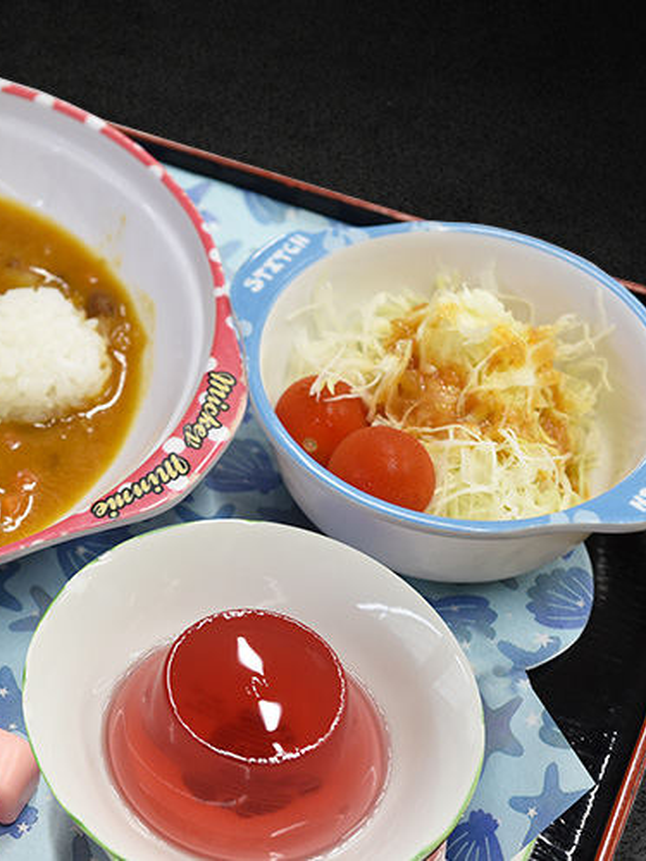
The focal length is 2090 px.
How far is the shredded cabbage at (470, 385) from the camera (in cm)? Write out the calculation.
Opposite edges: (293, 381), (607, 381)
Actual size ≈ 7.6 cm
Size in the image = 607 - 293 = 314 px
Depth = focal length * actual size / size in the image = 2090 * 7.6 / 314 = 50.6 cm
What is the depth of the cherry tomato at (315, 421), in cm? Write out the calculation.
Opposite edges: (292, 384), (345, 437)
Actual size ≈ 1.8 cm
Size in the image = sqrt((345 - 292)^2 + (437 - 384)^2) = 75 px
Depth = focal length * actual size / size in the image = 2090 * 1.8 / 75 = 50.2 cm
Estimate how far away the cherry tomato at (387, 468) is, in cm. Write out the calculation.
Opposite edges: (335, 447), (434, 490)
Actual size ≈ 2.5 cm
Size in the image = sqrt((434 - 335)^2 + (490 - 447)^2) = 108 px
Depth = focal length * actual size / size in the image = 2090 * 2.5 / 108 = 48.4 cm
